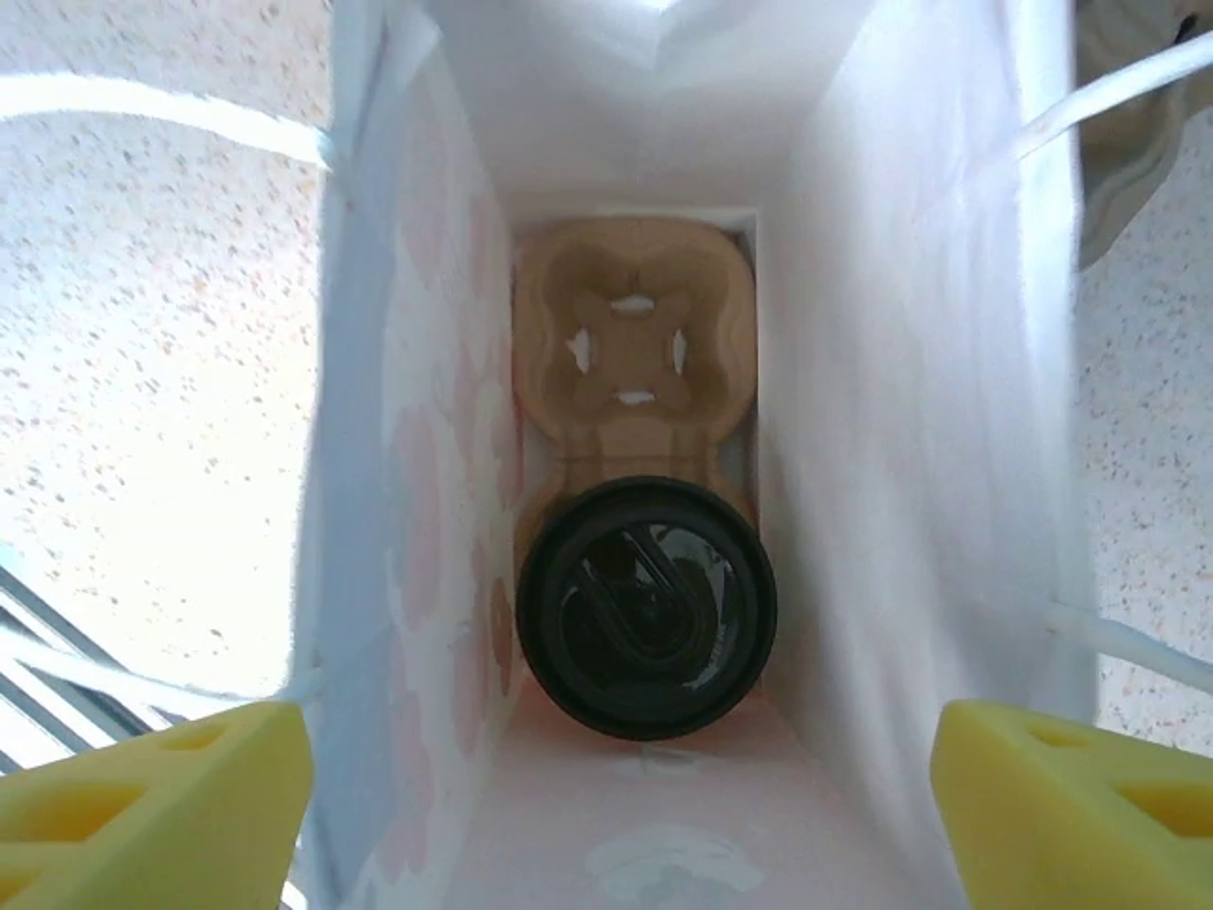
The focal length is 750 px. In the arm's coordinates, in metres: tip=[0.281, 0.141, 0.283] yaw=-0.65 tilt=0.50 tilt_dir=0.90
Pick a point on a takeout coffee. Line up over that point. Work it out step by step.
Takeout coffee: pixel (645, 607)
Going straight down, the gripper lands at: (613, 589)
Gap right in the image: about 0.010 m
Gap up in the image: about -0.006 m
Image right, in the arm's axes = (cos(yaw), sin(yaw)) = (cos(-0.65), sin(-0.65)) = (0.796, -0.605)
Image up, in the arm's axes = (-sin(yaw), cos(yaw)) = (0.605, 0.796)
Move = gap right * image right + gap up * image up = 0.010 * (0.796, -0.605) + (-0.006) * (0.605, 0.796) = (0.004, -0.011) m
Target = tip + move = (0.281, 0.141) + (0.004, -0.011) = (0.285, 0.130) m
Length of the move = sqrt(0.004^2 + (-0.011)^2) = 0.012 m
Already lined up (within 0.02 m)? 0.012 < 0.02, so yes
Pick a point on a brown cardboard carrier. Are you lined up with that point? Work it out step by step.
Brown cardboard carrier: pixel (635, 342)
Going straight down, the gripper lands at: (613, 589)
Gap right in the image: about 0.012 m
Gap up in the image: about 0.106 m
Image right, in the arm's axes = (cos(yaw), sin(yaw)) = (cos(-0.65), sin(-0.65)) = (0.796, -0.605)
Image up, in the arm's axes = (-sin(yaw), cos(yaw)) = (0.605, 0.796)
Move = gap right * image right + gap up * image up = 0.012 * (0.796, -0.605) + 0.106 * (0.605, 0.796) = (0.074, 0.077) m
Target = tip + move = (0.281, 0.141) + (0.074, 0.077) = (0.355, 0.218) m
Length of the move = sqrt(0.074^2 + 0.077^2) = 0.107 m
Lined up (within 0.02 m)? 0.107 >= 0.02, so no
